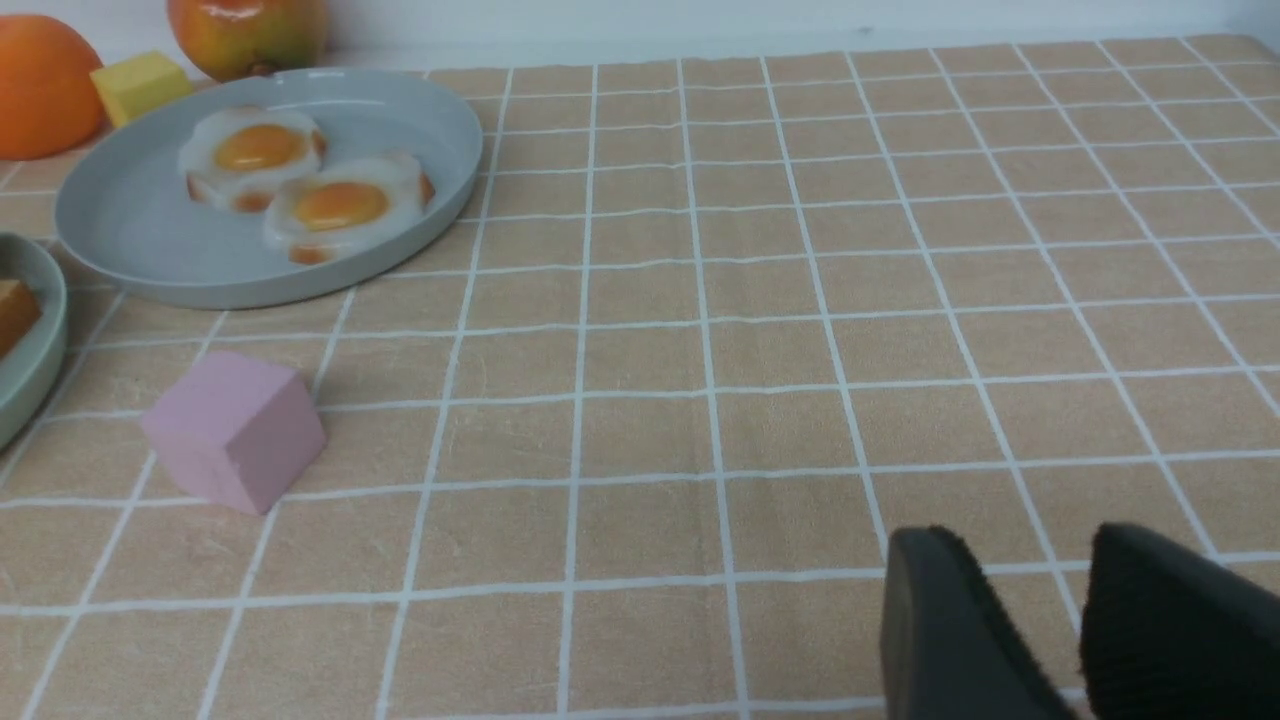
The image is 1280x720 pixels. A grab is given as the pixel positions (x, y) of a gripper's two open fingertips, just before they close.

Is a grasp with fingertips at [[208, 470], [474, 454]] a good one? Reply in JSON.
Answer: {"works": false, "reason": "finger_hits_object"}

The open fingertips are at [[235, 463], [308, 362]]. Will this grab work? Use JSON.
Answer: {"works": false, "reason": "finger_hits_object"}

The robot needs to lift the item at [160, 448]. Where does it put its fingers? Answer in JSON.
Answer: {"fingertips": [[135, 434], [389, 426]]}

